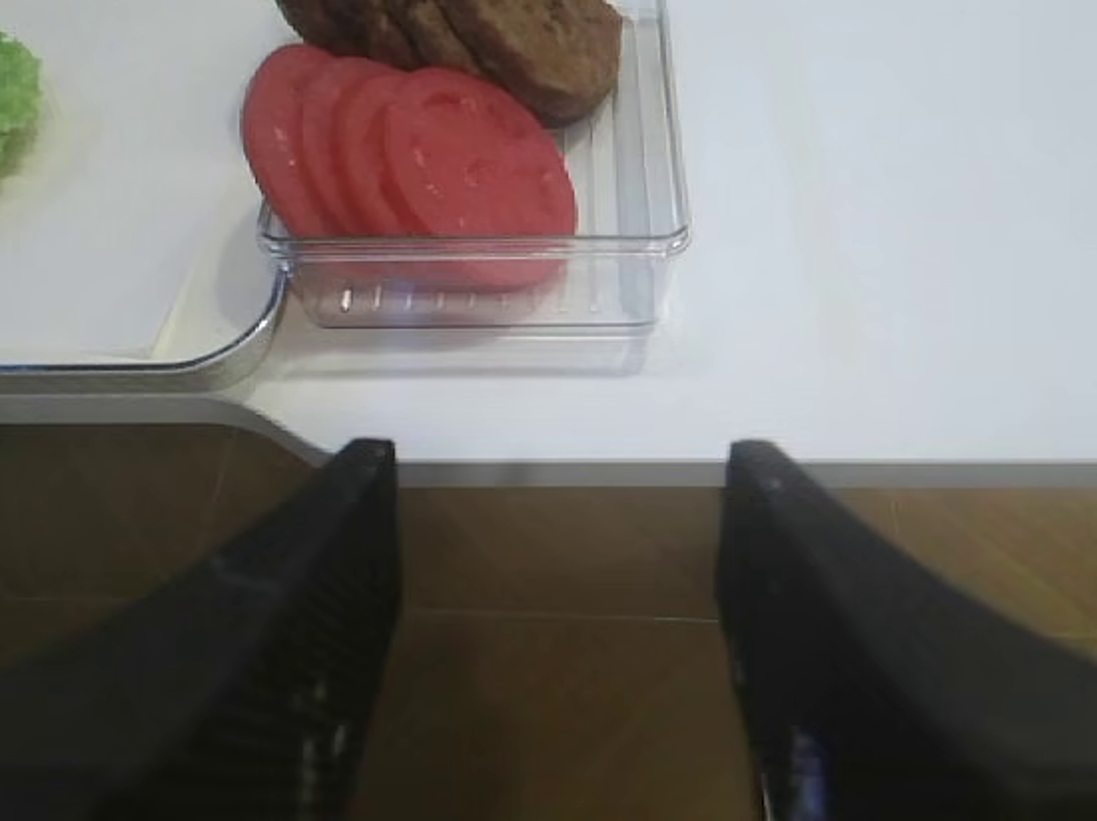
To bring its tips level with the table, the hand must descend 159 mm.
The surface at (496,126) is 31 mm above the table.
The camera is 271 mm above the table.
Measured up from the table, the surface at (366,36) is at 54 mm.
